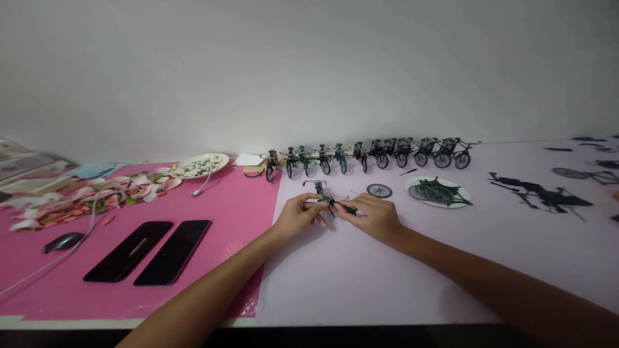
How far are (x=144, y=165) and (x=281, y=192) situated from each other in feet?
2.432

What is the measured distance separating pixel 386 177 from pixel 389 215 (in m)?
0.287

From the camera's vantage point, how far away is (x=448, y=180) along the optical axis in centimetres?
46.2

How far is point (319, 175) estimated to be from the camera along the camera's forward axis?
0.529 m

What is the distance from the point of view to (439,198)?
397 mm

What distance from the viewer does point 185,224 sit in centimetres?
54.1

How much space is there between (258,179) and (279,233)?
1.027ft

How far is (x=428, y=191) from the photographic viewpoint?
1.351 ft

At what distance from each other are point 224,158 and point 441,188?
76.1 centimetres

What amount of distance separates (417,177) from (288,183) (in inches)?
16.28

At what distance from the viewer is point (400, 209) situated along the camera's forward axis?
384 millimetres

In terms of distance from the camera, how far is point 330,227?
35.9 cm

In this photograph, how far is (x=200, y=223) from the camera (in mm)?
548

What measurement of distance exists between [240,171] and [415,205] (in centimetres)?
58.7

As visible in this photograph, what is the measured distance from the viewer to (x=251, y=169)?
1.944 ft

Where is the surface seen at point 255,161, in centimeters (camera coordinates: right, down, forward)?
(-21.6, -7.0, 62.2)

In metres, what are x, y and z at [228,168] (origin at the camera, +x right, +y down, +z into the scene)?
(-0.326, -0.036, 0.621)

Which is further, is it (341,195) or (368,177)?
(368,177)

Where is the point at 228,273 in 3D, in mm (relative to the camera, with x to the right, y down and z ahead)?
(-125, 207, 237)
